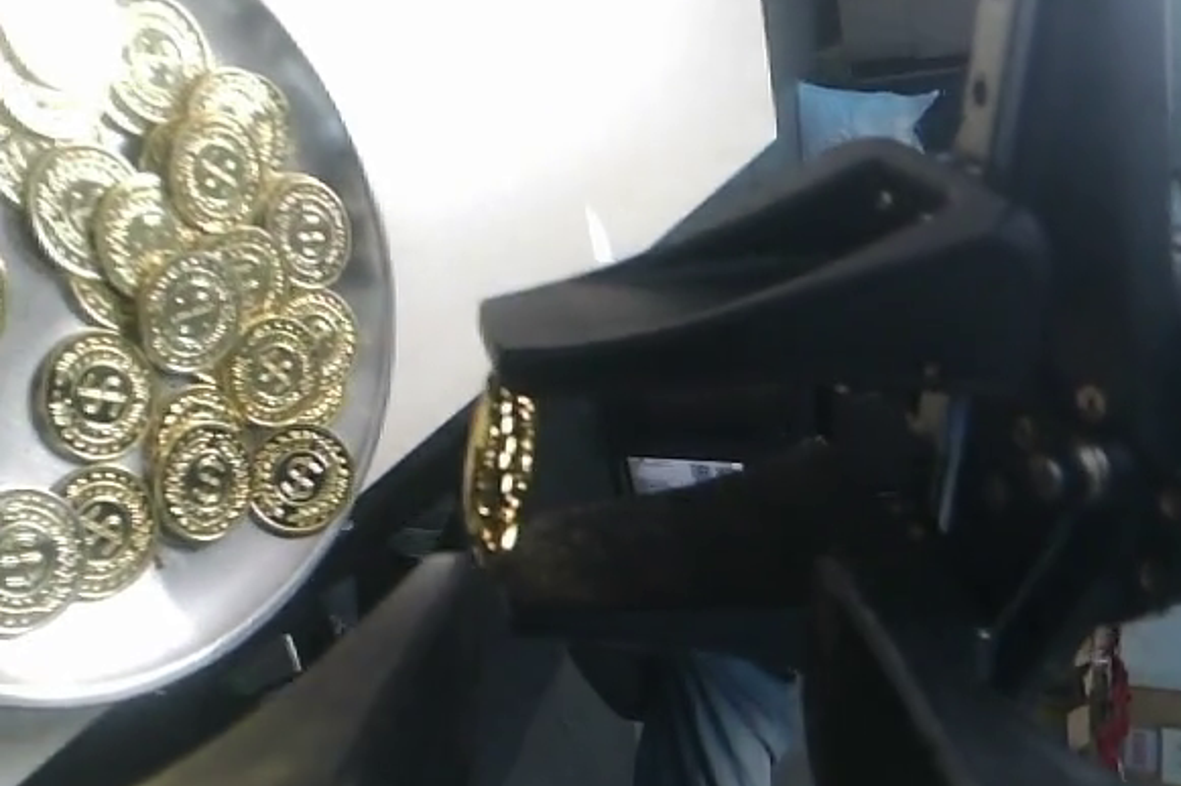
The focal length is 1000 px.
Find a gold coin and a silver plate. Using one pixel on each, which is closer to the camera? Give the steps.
Gold coin: at (299, 466), depth ≈ 31.9 cm
Silver plate: at (118, 648), depth ≈ 25.5 cm
Depths: 25.5 < 31.9
Answer: silver plate
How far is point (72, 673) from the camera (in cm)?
24.2
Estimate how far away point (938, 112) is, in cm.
334.4
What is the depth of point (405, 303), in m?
0.383
